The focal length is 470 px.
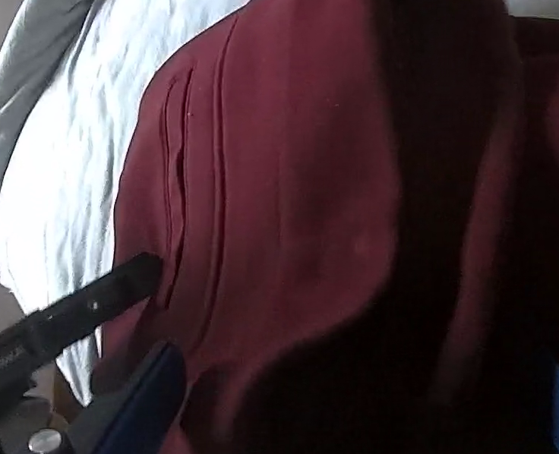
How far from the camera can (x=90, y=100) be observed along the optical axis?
51.4 cm

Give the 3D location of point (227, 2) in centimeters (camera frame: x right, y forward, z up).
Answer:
(-4.7, 34.1, 17.9)

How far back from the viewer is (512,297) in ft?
0.39

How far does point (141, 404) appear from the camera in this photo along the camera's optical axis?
0.09 meters

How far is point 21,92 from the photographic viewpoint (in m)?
0.70

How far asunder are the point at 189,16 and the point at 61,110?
316 mm

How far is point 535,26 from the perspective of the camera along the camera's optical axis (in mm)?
132

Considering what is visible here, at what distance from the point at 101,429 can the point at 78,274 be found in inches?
14.65

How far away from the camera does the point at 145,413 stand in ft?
0.30

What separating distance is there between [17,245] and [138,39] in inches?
15.28

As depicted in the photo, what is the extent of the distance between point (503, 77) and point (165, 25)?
395mm

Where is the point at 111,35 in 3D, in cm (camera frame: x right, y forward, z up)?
(-23.0, 54.7, 24.7)

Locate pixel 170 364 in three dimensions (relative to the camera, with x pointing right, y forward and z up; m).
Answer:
(-0.027, 0.108, -0.033)

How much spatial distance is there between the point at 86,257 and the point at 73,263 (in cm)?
3.7

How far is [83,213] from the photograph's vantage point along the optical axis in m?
0.43

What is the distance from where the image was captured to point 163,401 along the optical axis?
3.96 inches

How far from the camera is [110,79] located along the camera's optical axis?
0.49 meters
